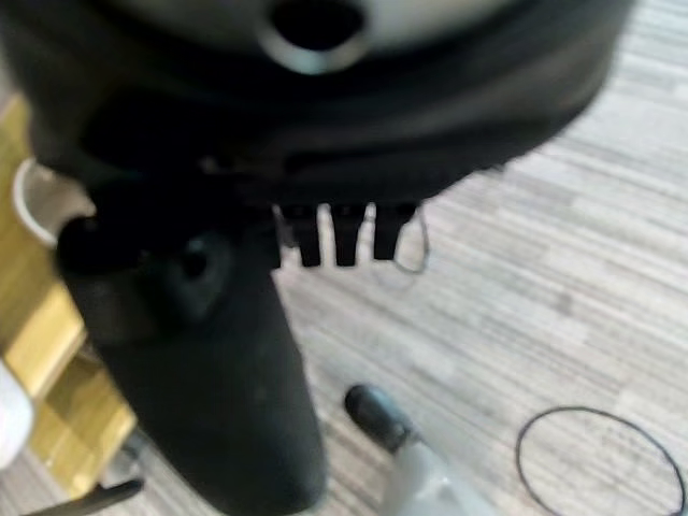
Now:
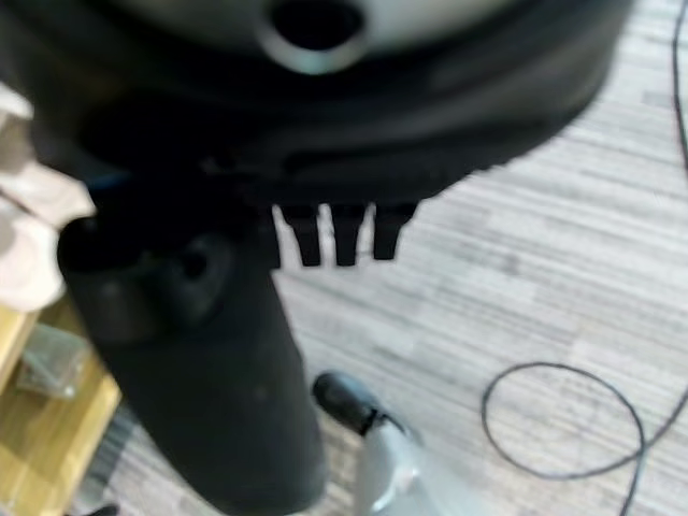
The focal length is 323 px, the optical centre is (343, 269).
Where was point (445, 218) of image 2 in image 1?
[499, 248]
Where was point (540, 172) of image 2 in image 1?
[603, 215]
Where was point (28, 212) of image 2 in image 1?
hidden
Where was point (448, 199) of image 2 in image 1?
[505, 229]
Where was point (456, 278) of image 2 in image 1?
[504, 310]
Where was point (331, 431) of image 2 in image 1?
[359, 443]
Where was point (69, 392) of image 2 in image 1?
hidden
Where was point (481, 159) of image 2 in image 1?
on the gripper
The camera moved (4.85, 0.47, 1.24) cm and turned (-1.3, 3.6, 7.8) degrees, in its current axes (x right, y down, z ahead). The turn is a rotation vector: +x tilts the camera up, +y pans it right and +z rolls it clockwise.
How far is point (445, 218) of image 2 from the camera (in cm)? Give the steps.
In image 1: (499, 248)
Lens distortion: small
With the camera's turn undone = (499, 248) rotated by (1.3, -3.6, -7.8) degrees = (470, 222)
Disparity in x = 470 − 445 = 25 px
Pixels from centre = 470 − 343 = 127 px
Depth = (focal length × move right − pixels from centre × move ahead) / disparity = (323 × 4.85 − 127 × 1.24) / 25 = (1566.55 − 157.48) / 25 = 1409.07 / 25 = 56.4 cm
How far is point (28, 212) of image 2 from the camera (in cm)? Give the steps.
In image 1: hidden, so can't triangulate
Depth ≈ 34.4 cm
